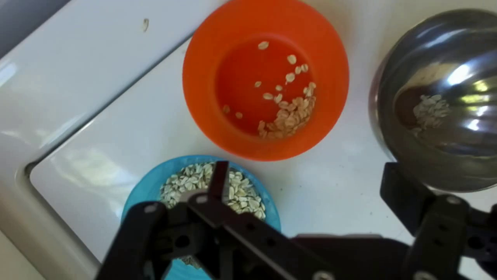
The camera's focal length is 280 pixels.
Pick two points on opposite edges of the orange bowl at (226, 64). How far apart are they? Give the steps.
Actual size ~ 11.8 cm
Edges: (183, 80), (348, 80)
Size in the image = 348 - 183 = 165 px
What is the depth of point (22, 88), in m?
0.25
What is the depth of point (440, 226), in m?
0.09
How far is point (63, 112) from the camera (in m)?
0.25
